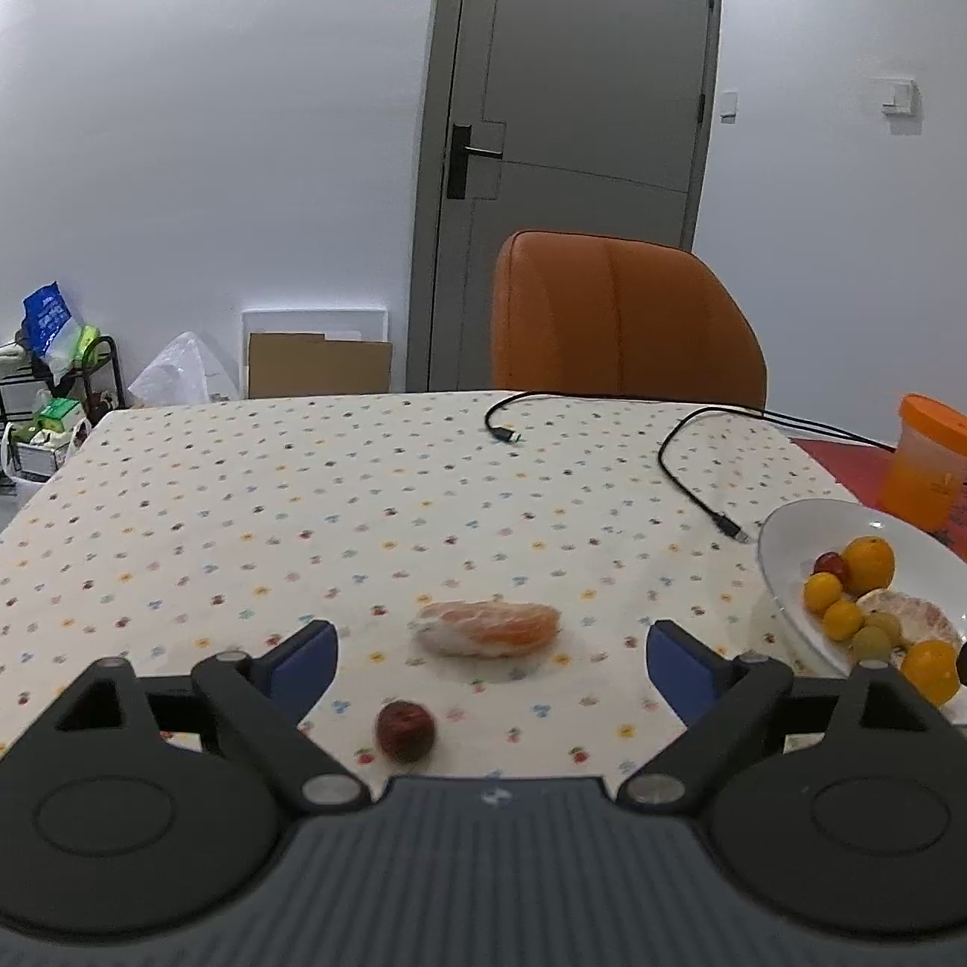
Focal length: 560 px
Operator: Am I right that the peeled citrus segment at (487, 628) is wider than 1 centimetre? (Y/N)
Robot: Y
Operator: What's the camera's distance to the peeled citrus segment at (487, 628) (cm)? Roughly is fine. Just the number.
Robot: 25
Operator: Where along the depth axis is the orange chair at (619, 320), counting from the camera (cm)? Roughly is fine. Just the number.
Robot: 73
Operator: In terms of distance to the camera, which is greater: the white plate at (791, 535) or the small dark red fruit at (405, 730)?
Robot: white plate
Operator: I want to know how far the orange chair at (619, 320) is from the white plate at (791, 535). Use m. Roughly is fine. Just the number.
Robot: 0.49
